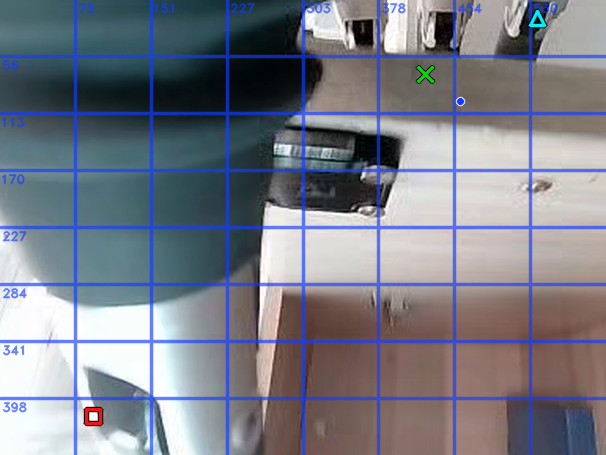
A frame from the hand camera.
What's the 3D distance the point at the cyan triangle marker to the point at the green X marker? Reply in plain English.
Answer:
Roughly 56 mm in a straight line.
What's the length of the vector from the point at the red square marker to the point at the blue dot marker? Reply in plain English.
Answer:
Estimated: 88 mm.
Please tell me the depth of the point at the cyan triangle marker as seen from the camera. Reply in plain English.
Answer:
Its depth is about 134 mm.
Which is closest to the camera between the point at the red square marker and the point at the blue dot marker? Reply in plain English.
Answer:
The point at the red square marker, I think.
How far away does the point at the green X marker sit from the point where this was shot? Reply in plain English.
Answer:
The point at the green X marker sits about 103 mm away.
